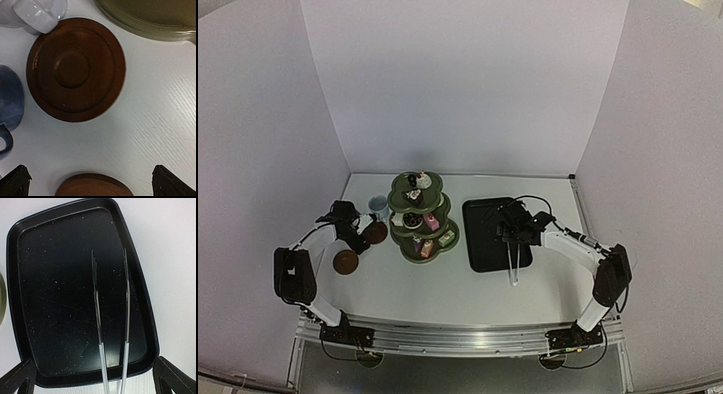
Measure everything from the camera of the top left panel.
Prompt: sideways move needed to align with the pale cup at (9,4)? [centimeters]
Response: 5.2 left

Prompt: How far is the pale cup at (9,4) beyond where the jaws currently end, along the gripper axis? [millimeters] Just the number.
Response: 32

